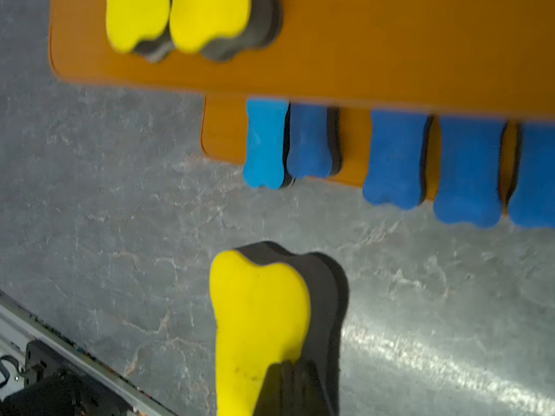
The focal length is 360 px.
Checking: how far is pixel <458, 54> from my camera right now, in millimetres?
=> roughly 105 mm
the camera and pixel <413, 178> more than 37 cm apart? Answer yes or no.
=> no
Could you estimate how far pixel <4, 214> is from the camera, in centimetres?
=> roughly 54.7 cm
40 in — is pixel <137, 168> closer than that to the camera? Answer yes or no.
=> yes
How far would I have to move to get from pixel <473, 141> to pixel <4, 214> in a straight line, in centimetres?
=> roughly 62.4 cm
